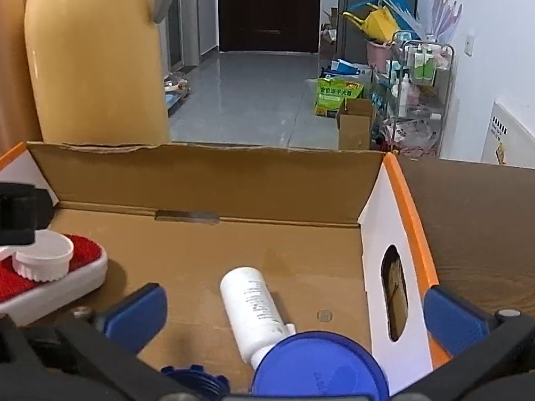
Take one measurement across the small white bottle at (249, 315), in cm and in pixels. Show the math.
Physical span ≈ 2.9 cm
Edge pixels: (231, 327), (274, 300)
Span in pixels = √((274 - 231)² + (327 - 300)²) = 51 px
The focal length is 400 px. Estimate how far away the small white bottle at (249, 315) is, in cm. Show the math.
Distance = focal length · physical span / span in pixels = 400 · 2.9 / 51 = 22.7 cm
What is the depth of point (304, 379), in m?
0.166
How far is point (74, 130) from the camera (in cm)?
32.9
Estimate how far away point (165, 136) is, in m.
0.397
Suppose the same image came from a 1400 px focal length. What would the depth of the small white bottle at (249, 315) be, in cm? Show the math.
Distance = focal length · physical span / span in pixels = 1400 · 2.9 / 51 = 79.6 cm
